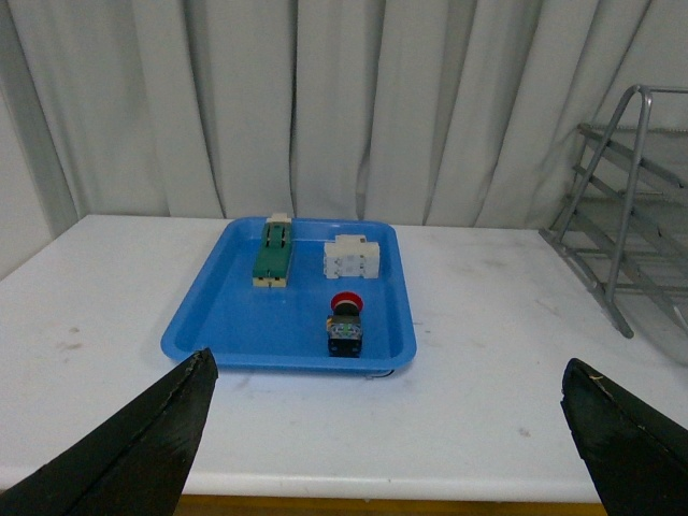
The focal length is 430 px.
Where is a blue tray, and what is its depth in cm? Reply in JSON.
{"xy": [254, 327], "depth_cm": 50.5}
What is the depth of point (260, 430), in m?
0.385
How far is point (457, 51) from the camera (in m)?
0.587
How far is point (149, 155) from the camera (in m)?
0.675
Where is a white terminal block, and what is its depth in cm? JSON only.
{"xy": [352, 255], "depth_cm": 58.1}
